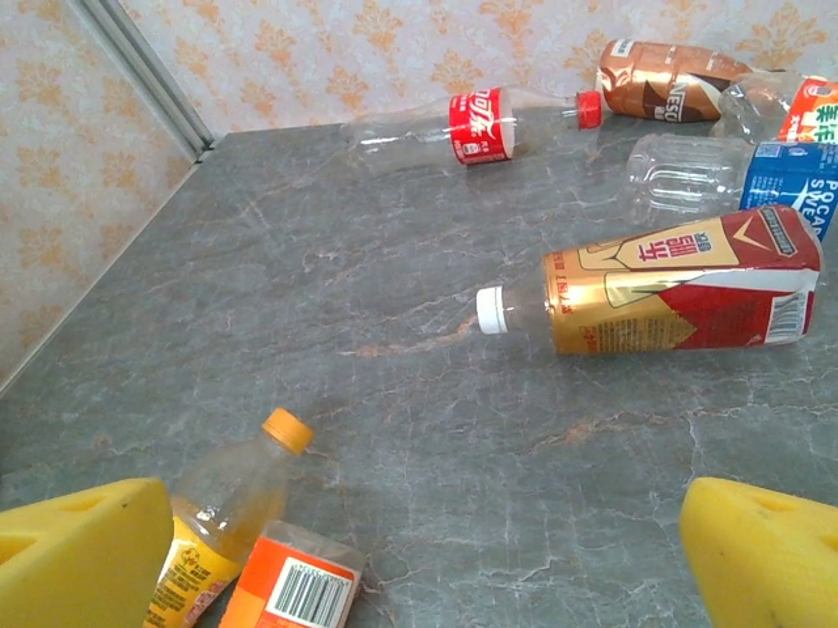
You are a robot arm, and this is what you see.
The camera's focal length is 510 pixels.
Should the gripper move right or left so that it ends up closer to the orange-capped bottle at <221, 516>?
left

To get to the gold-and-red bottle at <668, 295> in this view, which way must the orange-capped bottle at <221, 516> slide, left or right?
right

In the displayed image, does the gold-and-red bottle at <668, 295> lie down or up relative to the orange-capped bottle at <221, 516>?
up

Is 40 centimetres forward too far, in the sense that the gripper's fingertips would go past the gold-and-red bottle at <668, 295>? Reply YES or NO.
YES

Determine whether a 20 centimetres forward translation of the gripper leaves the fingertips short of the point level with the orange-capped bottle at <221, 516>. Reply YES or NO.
NO

